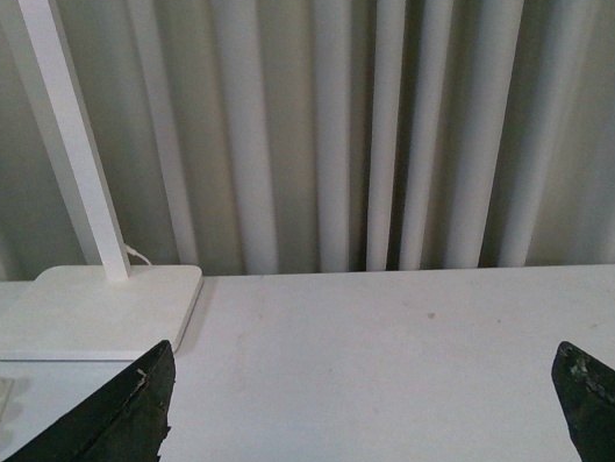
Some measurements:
[request] Which is farther away in this picture, the ribbed grey curtain at column 410, row 105 or the spot at pixel column 61, row 64?
[reply] the ribbed grey curtain at column 410, row 105
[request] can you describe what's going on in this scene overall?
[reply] a pale, mostly bare tabletop sits in front of grey drapes hanging in vertical folds. on the left there's a flat white base with a slanted white post rising from it and a bit of white cable behind. two black gripper fingers poke in from the lower left and right edges, and they aren't holding anything.
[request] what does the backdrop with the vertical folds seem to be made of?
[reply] fabric, by the look of it
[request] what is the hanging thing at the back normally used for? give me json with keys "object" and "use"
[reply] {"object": "curtain", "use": "covering a window or screening off an area for privacy or to block light"}
